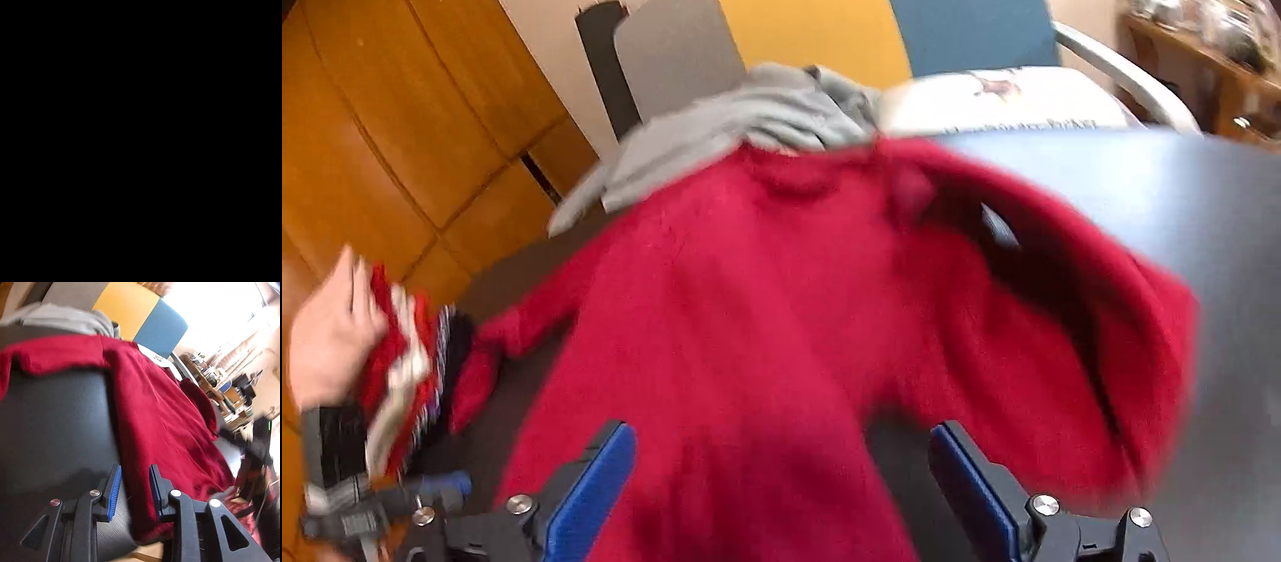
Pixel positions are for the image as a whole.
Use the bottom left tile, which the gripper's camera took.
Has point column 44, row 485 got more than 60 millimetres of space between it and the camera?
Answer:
Yep
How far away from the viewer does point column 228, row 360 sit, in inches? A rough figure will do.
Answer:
53 inches
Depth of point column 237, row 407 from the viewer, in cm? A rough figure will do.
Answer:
186 centimetres
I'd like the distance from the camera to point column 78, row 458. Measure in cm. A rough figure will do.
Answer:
14 centimetres
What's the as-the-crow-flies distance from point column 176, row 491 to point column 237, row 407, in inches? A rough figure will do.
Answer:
98 inches
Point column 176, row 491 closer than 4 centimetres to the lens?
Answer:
Nope
